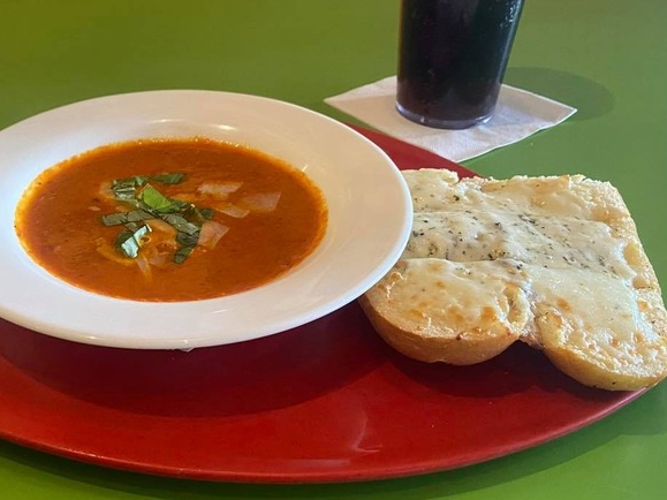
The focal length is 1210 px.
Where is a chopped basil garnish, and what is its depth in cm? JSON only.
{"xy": [154, 210], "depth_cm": 58.9}
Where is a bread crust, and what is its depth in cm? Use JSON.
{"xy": [527, 280], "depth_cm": 53.4}
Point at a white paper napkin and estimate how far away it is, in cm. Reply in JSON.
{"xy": [463, 141], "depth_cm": 71.6}
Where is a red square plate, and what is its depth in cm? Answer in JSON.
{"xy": [258, 400], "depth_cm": 51.0}
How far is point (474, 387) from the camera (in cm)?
51.9
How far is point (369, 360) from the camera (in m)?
0.532
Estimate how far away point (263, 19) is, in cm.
91.5
